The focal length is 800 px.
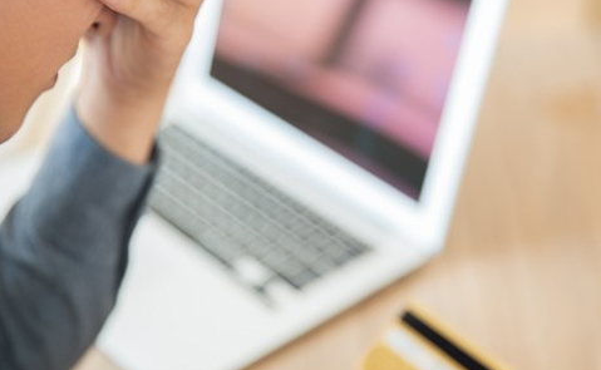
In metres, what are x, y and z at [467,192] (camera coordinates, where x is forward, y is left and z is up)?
(0.89, -0.19, -0.01)

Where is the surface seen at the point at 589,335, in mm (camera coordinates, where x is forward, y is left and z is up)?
(733, -265, -138)

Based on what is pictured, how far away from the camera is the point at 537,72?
1.06 meters

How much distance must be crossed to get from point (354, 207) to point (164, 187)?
0.21m

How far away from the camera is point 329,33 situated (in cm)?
85

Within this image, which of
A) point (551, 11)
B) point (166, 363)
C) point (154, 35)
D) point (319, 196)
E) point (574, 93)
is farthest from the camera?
point (551, 11)

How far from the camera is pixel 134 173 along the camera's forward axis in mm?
679

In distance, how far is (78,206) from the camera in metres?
0.67

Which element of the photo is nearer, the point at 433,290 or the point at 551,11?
the point at 433,290

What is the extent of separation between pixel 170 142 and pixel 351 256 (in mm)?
275

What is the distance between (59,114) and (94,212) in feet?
1.33

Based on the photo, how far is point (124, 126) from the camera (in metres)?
0.68

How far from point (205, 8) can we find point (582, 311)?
53 centimetres

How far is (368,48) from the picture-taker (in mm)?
822

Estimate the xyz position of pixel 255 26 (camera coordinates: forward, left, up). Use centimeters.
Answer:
(91, 5, 18)

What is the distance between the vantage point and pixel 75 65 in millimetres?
1087

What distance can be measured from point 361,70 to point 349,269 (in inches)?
8.1

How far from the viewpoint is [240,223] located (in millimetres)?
821

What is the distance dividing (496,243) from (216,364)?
1.05 feet

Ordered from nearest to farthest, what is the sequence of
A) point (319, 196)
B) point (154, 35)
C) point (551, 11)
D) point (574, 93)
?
1. point (154, 35)
2. point (319, 196)
3. point (574, 93)
4. point (551, 11)

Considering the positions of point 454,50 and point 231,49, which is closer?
point 454,50

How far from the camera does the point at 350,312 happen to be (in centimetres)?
75

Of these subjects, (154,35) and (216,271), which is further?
(216,271)
